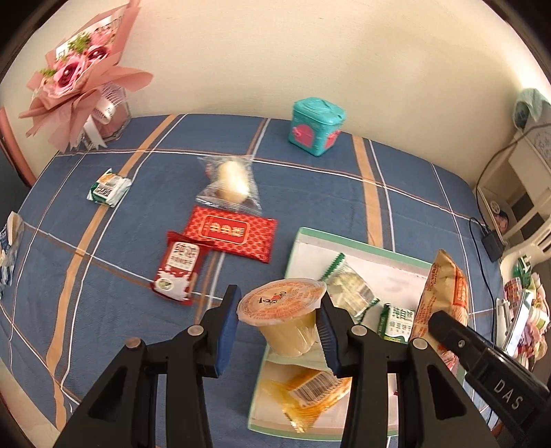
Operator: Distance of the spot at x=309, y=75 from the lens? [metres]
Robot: 0.352 metres from the camera.
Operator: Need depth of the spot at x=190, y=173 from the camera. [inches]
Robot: 12.2 inches.
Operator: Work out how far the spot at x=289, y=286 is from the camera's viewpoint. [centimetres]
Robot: About 11.8 centimetres from the camera.
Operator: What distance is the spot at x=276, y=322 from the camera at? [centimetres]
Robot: Approximately 9.0 centimetres.
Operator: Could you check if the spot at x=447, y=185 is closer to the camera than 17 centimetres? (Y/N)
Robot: N
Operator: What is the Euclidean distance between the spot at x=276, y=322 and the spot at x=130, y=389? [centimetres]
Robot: Around 6.8 centimetres, point to point.
